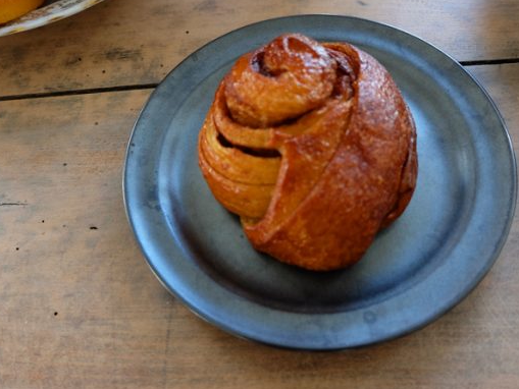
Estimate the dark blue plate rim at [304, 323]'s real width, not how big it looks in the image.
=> 17.2 cm
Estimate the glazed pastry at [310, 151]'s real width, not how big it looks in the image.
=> 9.3 cm
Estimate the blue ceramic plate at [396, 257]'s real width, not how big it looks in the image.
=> 18.2 cm
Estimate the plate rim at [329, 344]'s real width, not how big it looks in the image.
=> 17.4 cm
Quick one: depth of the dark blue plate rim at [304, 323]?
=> 35.7 cm
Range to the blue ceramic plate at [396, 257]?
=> 38.2 cm
